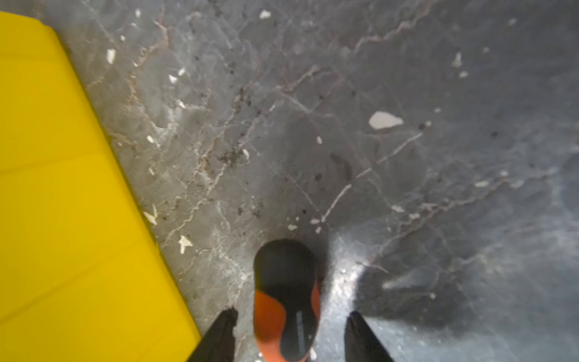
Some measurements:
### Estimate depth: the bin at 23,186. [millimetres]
That's 100mm.

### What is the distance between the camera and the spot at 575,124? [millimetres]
The depth is 59mm.

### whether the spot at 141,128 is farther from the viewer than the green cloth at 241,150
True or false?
This image doesn't seem to have a green cloth in it.

